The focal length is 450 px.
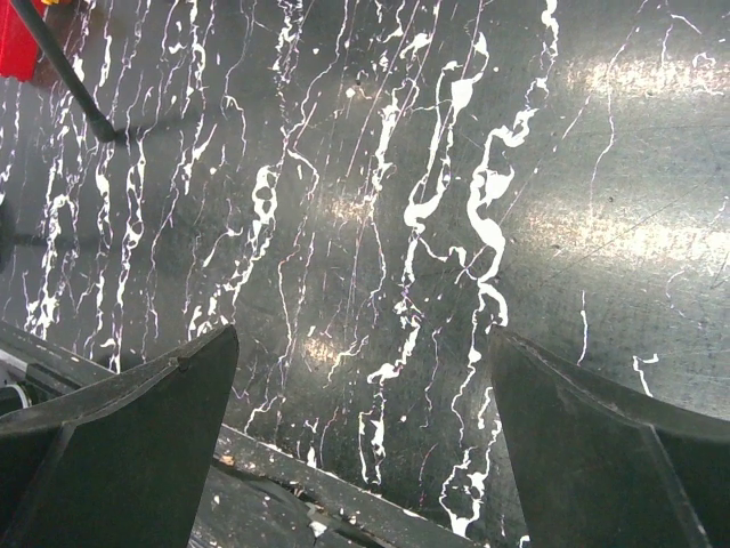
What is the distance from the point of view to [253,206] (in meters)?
0.343

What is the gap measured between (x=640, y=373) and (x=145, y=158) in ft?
1.385

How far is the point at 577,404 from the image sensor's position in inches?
3.43

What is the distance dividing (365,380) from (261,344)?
3.55 inches

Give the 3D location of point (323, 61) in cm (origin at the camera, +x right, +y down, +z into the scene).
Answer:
(-3.0, -15.6, 32.0)

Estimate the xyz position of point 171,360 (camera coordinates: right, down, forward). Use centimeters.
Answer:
(-4.7, 2.0, 10.8)

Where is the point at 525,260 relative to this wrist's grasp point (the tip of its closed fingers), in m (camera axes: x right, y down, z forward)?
(0.089, -0.029, 0.095)

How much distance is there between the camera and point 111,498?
7.7cm

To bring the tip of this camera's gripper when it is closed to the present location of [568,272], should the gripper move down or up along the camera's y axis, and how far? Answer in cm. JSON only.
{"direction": "up", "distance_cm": 2.3}

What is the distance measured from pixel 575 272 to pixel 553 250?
0.016m

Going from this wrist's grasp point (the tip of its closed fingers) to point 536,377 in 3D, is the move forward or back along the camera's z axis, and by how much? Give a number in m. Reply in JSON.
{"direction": "back", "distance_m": 0.042}

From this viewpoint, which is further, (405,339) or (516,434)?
(405,339)

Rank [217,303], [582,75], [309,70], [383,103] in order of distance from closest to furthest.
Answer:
1. [582,75]
2. [383,103]
3. [309,70]
4. [217,303]

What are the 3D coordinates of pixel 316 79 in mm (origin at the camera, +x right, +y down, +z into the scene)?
(-35, -144, 322)

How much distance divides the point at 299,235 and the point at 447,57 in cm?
15.1

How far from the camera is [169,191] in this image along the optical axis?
0.394 m

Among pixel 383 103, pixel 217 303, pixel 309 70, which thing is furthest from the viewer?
pixel 217 303

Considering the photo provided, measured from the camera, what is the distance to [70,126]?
48.1cm

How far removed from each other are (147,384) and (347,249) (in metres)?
0.214

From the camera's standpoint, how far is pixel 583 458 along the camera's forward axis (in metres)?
0.085

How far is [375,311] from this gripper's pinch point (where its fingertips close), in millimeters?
139

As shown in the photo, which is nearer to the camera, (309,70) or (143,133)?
(309,70)

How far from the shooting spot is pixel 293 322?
12.55 inches

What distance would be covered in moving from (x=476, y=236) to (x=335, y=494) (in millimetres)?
194

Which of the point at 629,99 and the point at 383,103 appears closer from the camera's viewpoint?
the point at 629,99

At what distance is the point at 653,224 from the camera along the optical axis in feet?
0.709

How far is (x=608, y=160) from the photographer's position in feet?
0.745
